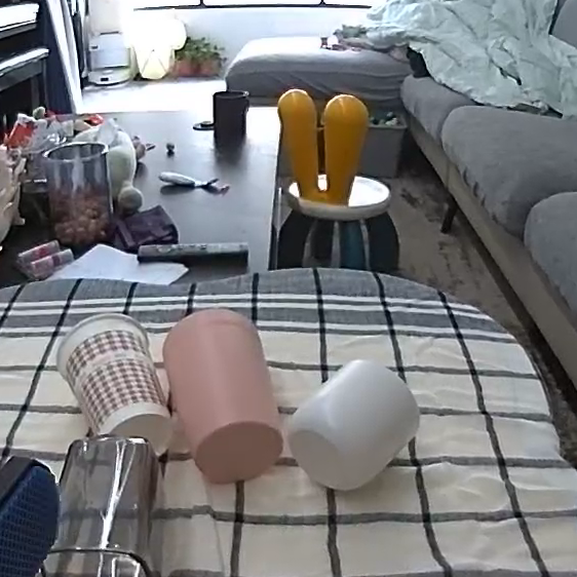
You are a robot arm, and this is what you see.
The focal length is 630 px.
<question>Would sliding the white cup near <358, 420> rightward in the image start closing the horizontal gap to the pink cup near <216, 364>?
1. yes
2. no</question>
<answer>2</answer>
<question>To centre the cloth near <490, 45> in a zoomed-in view, which direction should the image itself be dragged, left or right?
1. right
2. left</question>
<answer>2</answer>
<question>If this photo were printed on clear film and viewed from the back, would the pink cup near <216, 364> be on the left or right of the white cup near <358, 420>?
1. left
2. right</question>
<answer>2</answer>
